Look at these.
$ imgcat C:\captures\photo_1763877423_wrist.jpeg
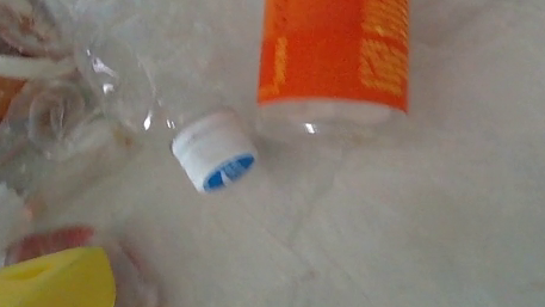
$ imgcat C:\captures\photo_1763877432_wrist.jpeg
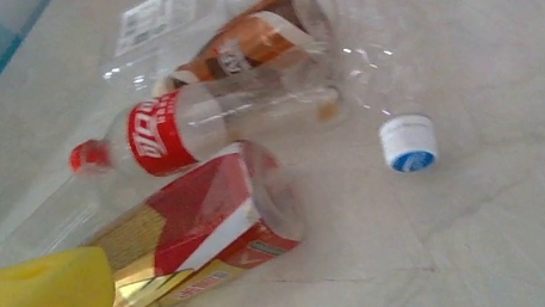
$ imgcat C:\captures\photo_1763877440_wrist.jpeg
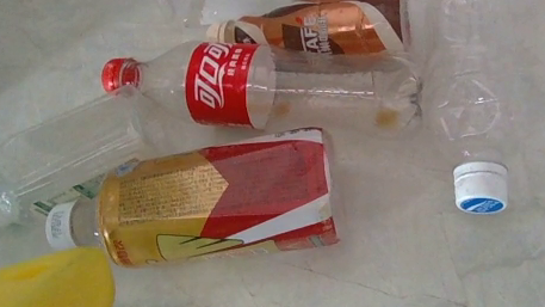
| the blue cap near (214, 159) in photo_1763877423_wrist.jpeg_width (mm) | 30 |
